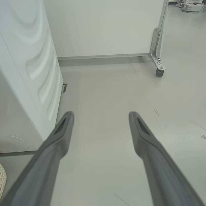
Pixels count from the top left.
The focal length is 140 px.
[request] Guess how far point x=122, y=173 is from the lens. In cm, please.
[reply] Point x=122, y=173 sits about 43.0 centimeters away.
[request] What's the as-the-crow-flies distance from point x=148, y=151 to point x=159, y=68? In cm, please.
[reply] It comes to 81.0 centimeters.
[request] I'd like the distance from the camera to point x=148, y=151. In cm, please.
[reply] Around 8.1 centimeters.
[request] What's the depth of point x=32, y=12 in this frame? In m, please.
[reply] Approximately 0.431 meters.
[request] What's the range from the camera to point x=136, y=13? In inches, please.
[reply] Close to 29.8 inches.
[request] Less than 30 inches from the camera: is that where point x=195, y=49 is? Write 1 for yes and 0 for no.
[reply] 0
